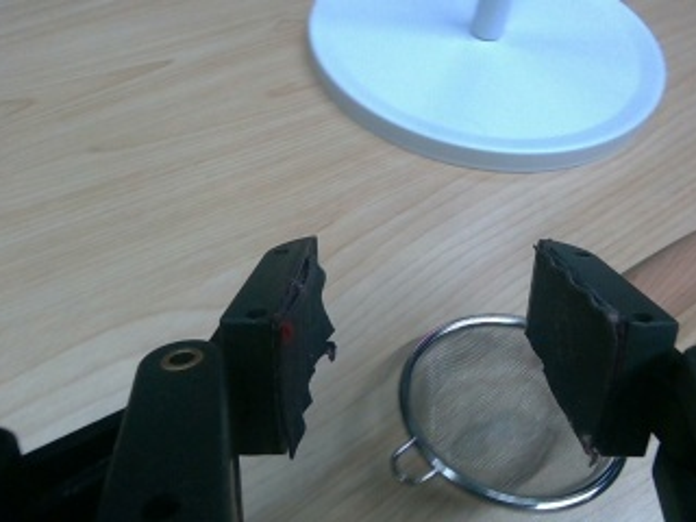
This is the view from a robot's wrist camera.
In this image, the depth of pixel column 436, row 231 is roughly 210 millimetres.
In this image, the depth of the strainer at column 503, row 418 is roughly 162 millimetres.
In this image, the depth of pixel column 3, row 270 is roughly 199 millimetres.
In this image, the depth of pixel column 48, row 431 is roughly 164 millimetres.
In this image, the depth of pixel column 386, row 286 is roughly 195 millimetres.
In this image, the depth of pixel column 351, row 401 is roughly 169 millimetres.
